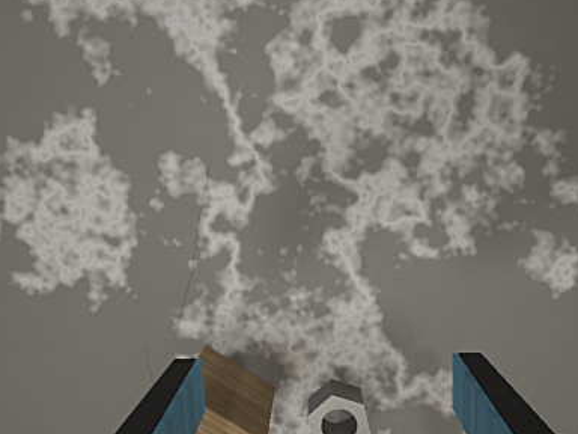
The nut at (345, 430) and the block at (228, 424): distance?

around 63 mm

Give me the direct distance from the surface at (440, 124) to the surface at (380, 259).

around 67 mm

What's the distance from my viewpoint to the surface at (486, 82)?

around 170 mm

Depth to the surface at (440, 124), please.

around 174 mm

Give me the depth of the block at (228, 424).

around 158 mm

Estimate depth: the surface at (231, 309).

around 192 mm

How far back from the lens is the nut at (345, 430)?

around 191 mm

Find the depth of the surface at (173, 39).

around 176 mm

